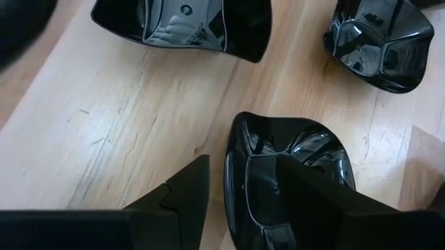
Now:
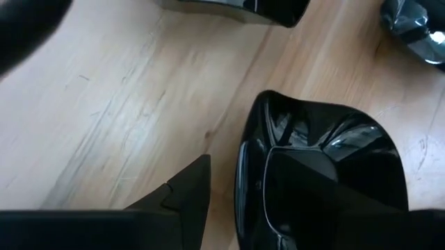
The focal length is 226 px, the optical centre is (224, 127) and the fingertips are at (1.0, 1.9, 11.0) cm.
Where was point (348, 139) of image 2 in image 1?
[304, 147]
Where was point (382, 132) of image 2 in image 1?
[331, 137]
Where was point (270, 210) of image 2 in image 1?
[252, 207]
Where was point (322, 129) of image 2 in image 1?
[287, 139]
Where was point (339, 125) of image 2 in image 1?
[298, 135]
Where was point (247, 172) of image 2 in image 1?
[232, 177]
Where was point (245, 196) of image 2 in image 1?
[233, 195]
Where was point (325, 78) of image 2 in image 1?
[286, 94]
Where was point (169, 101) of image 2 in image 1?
[160, 125]
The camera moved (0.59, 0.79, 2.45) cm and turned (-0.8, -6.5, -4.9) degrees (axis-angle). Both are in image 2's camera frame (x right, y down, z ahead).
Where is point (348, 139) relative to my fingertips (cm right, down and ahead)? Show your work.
In image 1: (304, 147)
Lens distortion: small, but the point shifts too little to triangulate reliably
Depth ≈ 10.7 cm
Right of the camera = (x - centre x) * depth / focal length = (348 - 224) * 10.7 / 226 = 5.9 cm
Down from the camera = (y - centre y) * depth / focal length = (139 - 127) * 10.7 / 226 = 0.6 cm
Offset = (right, down, depth) - fingertips = (5.9, 0.6, 10.7) - (1.0, 1.9, 11.0) = (4.9, -1.3, -0.3) cm
Between the fingers? maybe
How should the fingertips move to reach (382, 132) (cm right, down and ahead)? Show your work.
In image 1: (331, 137)
Lens distortion: small, but the point shifts too little to triangulate reliably
Depth ≈ 10.8 cm
Right of the camera ≈ 7.7 cm
Down from the camera ≈ 0.3 cm
Offset = (right, down, depth) - fingertips = (7.7, 0.3, 10.8) - (1.0, 1.9, 11.0) = (6.7, -1.6, -0.2) cm
Between the fingers? no
